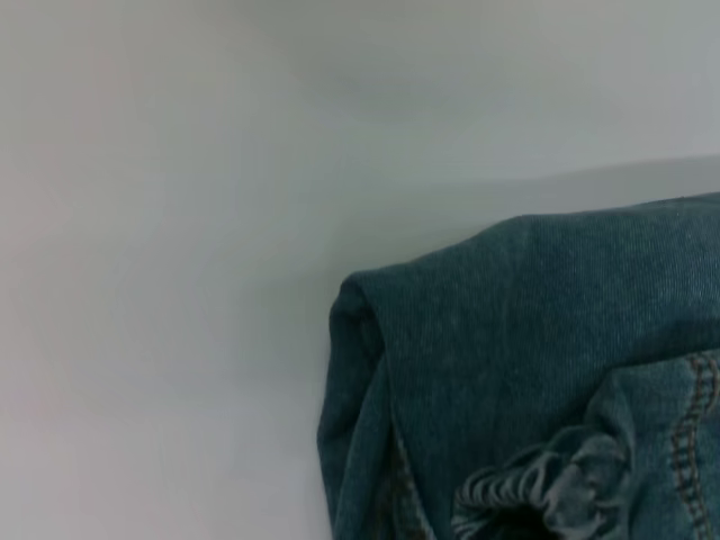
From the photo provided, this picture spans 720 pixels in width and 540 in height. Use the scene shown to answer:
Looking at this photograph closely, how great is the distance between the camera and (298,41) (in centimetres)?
23.3

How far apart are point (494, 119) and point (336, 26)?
0.225 feet

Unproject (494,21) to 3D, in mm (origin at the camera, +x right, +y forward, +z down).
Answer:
(49, 265, -97)

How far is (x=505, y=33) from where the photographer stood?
267mm

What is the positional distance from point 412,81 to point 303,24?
44 mm

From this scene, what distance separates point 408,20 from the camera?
0.821ft

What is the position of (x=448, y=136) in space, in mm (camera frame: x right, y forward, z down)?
(30, 252, -50)

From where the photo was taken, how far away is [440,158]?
250 mm

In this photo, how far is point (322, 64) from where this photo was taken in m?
0.23

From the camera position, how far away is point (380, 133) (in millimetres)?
242

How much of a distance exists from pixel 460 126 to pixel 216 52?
0.299 feet

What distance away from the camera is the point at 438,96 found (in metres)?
0.25

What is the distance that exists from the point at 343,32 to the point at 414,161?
0.05 m

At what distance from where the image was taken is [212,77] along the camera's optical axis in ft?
0.72

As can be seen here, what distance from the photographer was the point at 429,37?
0.25 meters

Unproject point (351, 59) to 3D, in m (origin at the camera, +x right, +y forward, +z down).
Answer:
(-0.006, 0.240, -0.075)
